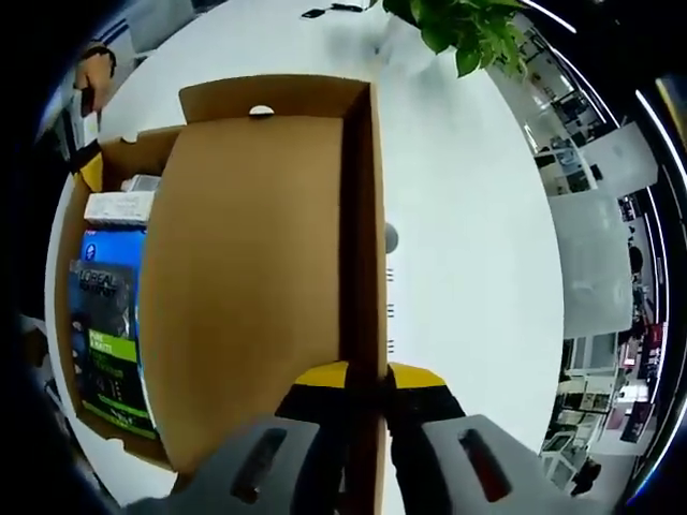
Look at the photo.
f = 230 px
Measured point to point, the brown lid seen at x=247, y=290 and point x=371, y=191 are 8.8 centimetres apart.
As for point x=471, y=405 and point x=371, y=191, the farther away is point x=471, y=405.
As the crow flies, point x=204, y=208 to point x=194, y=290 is 5.2 centimetres.
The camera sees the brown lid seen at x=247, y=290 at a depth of 11.7 centimetres.
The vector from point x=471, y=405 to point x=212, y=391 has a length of 34.9 centimetres.
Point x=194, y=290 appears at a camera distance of 10.7 centimetres.
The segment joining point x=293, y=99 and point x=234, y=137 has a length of 5.3 centimetres.
